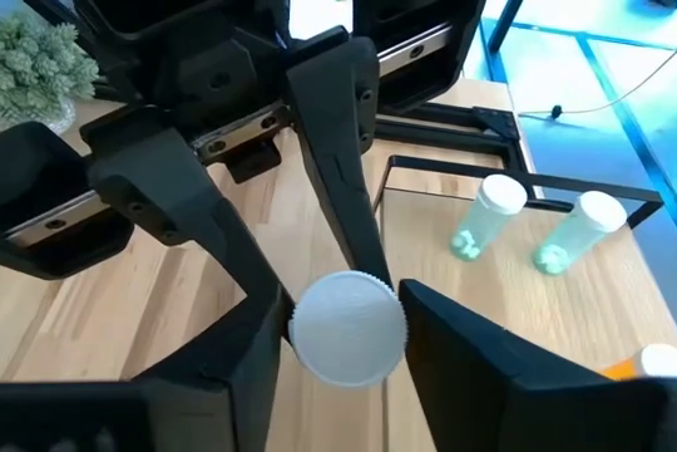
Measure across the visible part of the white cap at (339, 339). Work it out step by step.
True span: about 2.6 cm
Edge pixels: (309, 370), (390, 289)
Span in the image = sqrt((390 - 309)^2 + (370 - 289)^2) = 115 px
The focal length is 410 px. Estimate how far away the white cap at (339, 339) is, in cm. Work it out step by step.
Depth = focal length * true span / span in the image = 410 * 2.6 / 115 = 9.3 cm
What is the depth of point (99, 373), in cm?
35.7
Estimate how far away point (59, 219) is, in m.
0.128
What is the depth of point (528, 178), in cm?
34.5
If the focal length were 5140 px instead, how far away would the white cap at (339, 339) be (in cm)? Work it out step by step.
Depth = focal length * true span / span in the image = 5140 * 2.6 / 115 = 116.2 cm
